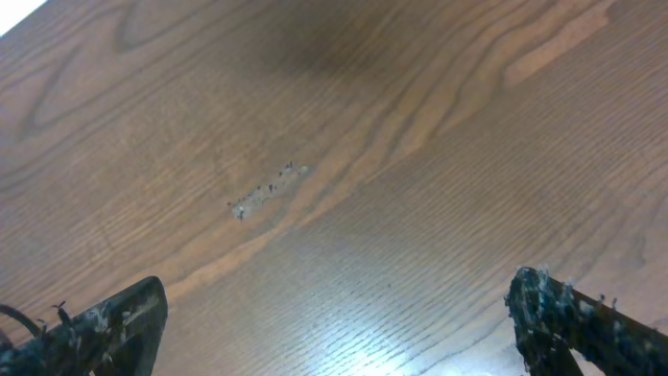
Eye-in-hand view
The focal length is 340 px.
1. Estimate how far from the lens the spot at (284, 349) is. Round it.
31 centimeters
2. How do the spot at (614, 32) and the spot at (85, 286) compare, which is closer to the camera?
The spot at (614, 32)
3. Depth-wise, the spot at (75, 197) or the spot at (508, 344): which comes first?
The spot at (508, 344)
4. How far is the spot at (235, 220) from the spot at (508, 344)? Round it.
26 centimeters
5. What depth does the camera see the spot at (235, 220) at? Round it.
32 centimeters
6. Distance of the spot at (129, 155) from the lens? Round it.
34 centimeters
